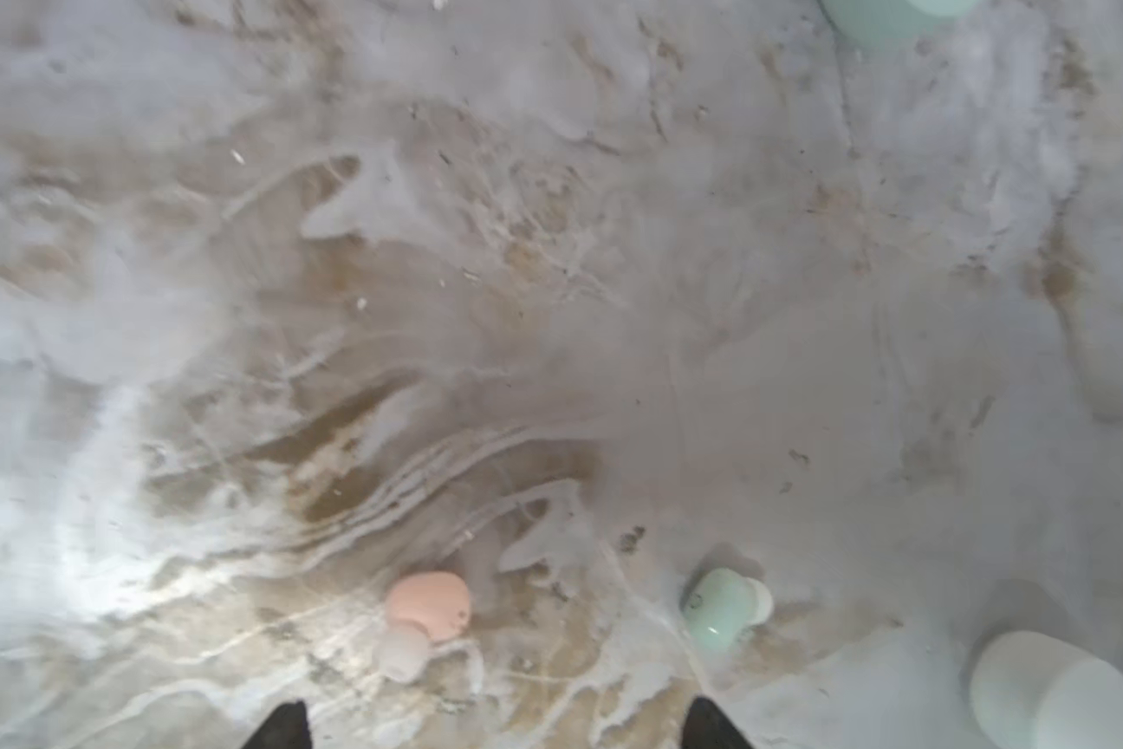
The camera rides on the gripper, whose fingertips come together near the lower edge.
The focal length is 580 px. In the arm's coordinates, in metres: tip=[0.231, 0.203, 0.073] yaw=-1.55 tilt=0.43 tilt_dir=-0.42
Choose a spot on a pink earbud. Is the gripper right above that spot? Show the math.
Pink earbud: at (426, 602)
Going straight down, the gripper lands at: (448, 583)
Error right in the picture ≈ -0.005 m
Error up in the picture ≈ -0.004 m
Picture right, in the arm's axes = (cos(yaw), sin(yaw)) = (cos(-1.55), sin(-1.55)) = (0.021, -1.000)
Picture up, in the arm's axes = (-sin(yaw), cos(yaw)) = (1.000, 0.021)
Move = error right × picture right + error up × picture up = -0.005 × (0.021, -1.000) + (-0.004) × (1.000, 0.021) = (-0.004, 0.005) m
New position = tip + move = (0.231, 0.203) + (-0.004, 0.005) = (0.227, 0.208) m
Length of the move = √((-0.004)² + 0.005²) = 0.006 m
Lined up (within 0.02 m)? 0.006 < 0.02, so yes
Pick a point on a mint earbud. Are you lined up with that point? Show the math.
Mint earbud: at (723, 606)
Going straight down, the gripper lands at: (448, 583)
Error right in the picture ≈ 0.077 m
Error up in the picture ≈ -0.009 m
Picture right, in the arm's axes = (cos(yaw), sin(yaw)) = (cos(-1.55), sin(-1.55)) = (0.021, -1.000)
Picture up, in the arm's axes = (-sin(yaw), cos(yaw)) = (1.000, 0.021)
Move = error right × picture right + error up × picture up = 0.077 × (0.021, -1.000) + (-0.009) × (1.000, 0.021) = (-0.007, -0.077) m
New position = tip + move = (0.231, 0.203) + (-0.007, -0.077) = (0.224, 0.126) m
Length of the move = √((-0.007)² + (-0.077)²) = 0.077 m
Lined up (within 0.02 m)? 0.077 ≥ 0.02, so no
